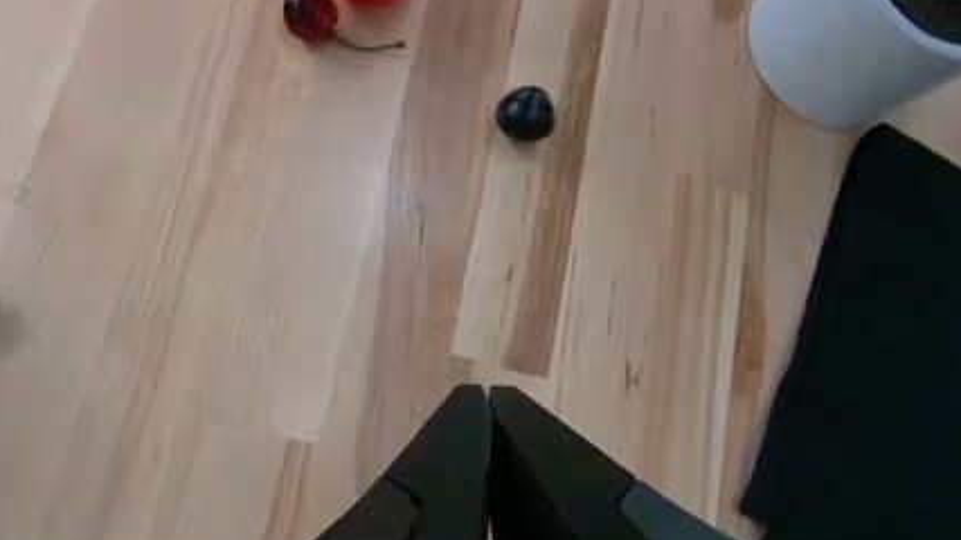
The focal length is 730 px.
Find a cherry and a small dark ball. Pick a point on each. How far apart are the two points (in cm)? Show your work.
Cherry: pixel (309, 7), depth ≈ 30.4 cm
Small dark ball: pixel (525, 109), depth ≈ 31.7 cm
Offset in the image plane ≈ 10.0 cm
Depth offset = 31.7 - 30.4 = 1.3 cm
Distance = √(offset in the image plane² + depth offset²) = √(10.0² + 1.3²) = 10.1 cm
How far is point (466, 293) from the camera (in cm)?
31.2
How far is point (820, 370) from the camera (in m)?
0.34
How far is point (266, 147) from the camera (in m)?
0.30
